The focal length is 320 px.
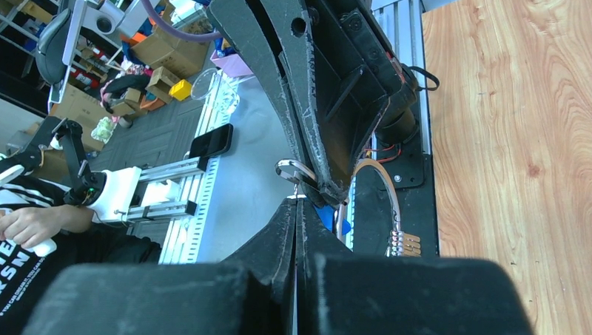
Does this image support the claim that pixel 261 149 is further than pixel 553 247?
Yes

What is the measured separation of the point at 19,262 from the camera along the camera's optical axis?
754mm

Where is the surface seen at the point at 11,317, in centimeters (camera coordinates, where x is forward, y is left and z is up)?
(72.6, 65.3, -34.4)

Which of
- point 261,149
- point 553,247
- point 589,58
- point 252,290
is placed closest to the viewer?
point 252,290

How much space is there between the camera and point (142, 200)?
2.904 feet

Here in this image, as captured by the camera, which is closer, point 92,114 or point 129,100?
point 129,100

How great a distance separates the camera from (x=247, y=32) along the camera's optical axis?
0.161 meters

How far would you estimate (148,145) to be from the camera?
2.896m

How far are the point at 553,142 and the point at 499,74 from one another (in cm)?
13.0

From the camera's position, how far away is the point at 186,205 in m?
0.706

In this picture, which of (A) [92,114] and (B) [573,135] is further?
(A) [92,114]

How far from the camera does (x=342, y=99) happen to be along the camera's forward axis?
0.156m

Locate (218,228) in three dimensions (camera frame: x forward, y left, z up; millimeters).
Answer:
(662, 161, -126)

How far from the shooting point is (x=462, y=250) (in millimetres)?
392

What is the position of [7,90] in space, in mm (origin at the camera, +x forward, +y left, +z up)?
(3305, 3028, 807)

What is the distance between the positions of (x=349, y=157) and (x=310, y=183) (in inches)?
1.05

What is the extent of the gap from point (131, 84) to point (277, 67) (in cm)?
351.7

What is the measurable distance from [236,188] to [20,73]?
415.4 cm

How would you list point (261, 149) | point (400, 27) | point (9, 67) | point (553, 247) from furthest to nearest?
point (9, 67) → point (261, 149) → point (400, 27) → point (553, 247)

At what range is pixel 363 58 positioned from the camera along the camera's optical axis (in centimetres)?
17.1

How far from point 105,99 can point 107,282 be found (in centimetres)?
391.6

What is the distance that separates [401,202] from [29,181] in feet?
2.912

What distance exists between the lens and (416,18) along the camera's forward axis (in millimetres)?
592
